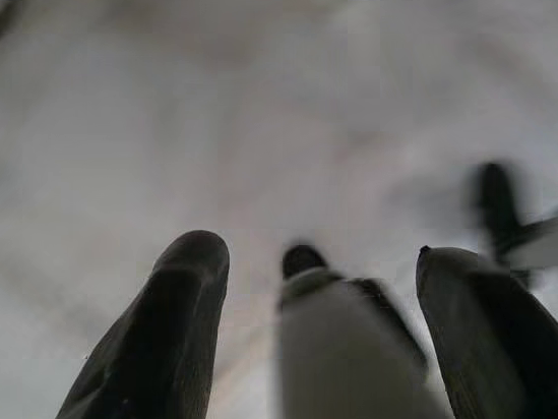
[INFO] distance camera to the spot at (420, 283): 10.4 centimetres.
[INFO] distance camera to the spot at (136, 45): 73.2 centimetres.
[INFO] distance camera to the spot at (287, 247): 60.6 centimetres.
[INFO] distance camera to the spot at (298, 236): 60.5 centimetres.
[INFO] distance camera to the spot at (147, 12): 73.3 centimetres.
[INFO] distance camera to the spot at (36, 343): 64.8 centimetres.
